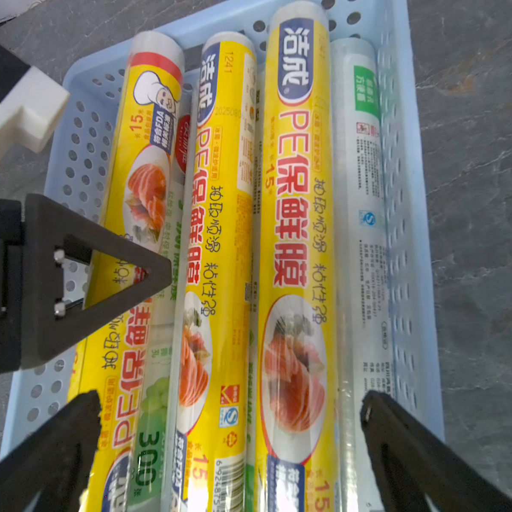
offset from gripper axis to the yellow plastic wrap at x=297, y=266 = 34 millimeters right; 17 millimeters up
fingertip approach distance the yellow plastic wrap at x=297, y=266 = 63 millimeters
